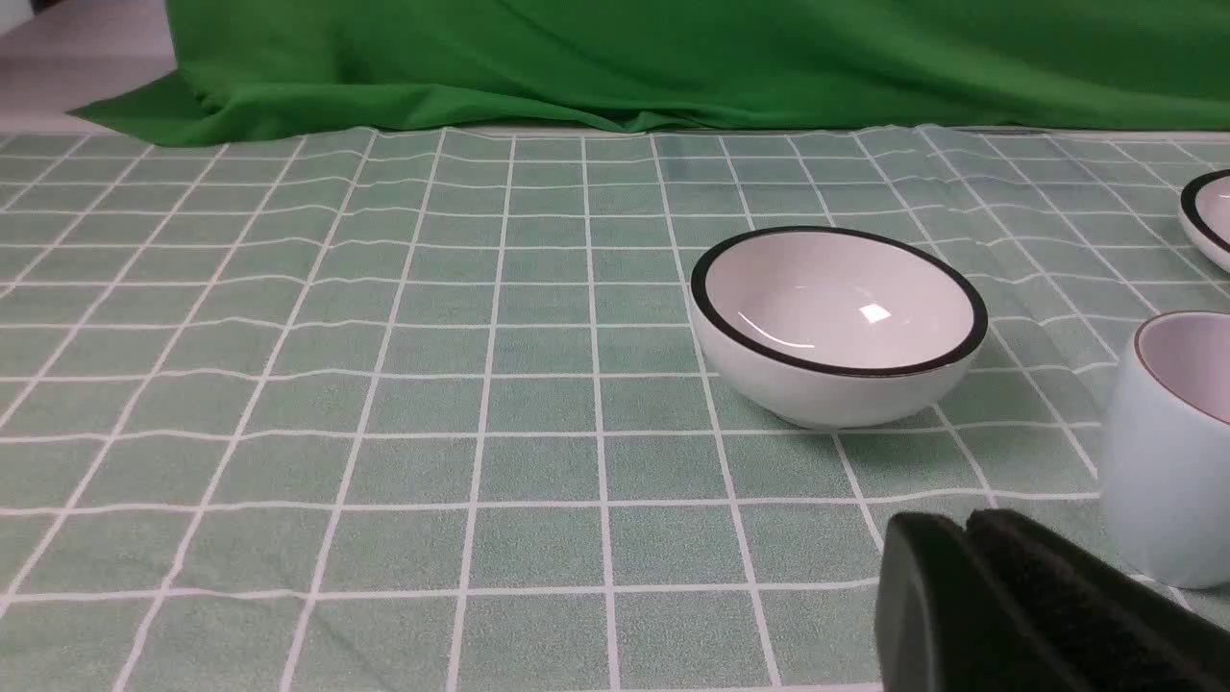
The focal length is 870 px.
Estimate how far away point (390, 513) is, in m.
0.31
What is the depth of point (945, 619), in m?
0.09
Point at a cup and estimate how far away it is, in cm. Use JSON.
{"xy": [1167, 453], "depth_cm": 26.2}
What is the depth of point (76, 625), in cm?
26.6
